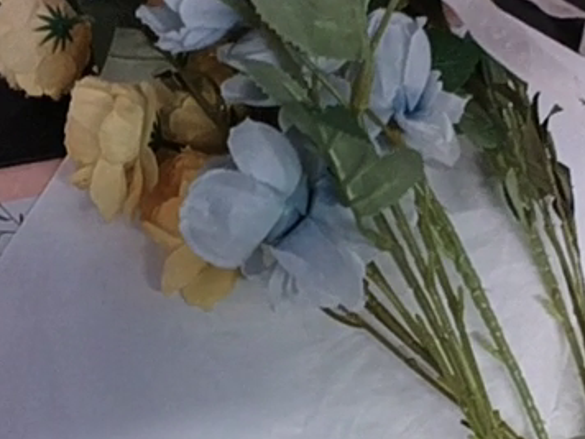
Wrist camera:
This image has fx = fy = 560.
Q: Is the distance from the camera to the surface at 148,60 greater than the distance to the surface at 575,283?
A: No
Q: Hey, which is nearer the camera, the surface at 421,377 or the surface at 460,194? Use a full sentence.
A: Between the surface at 460,194 and the surface at 421,377, the nearer to the camera turns out to be the surface at 421,377.
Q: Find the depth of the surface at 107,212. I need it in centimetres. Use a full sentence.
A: The distance from the camera to the surface at 107,212 is 21.5 centimetres.
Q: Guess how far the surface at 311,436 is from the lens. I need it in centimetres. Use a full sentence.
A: From the viewpoint of this photo, the surface at 311,436 is 21.3 centimetres away.
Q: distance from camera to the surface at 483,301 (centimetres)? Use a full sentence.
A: Measured from the camera, the surface at 483,301 is 23.8 centimetres away.
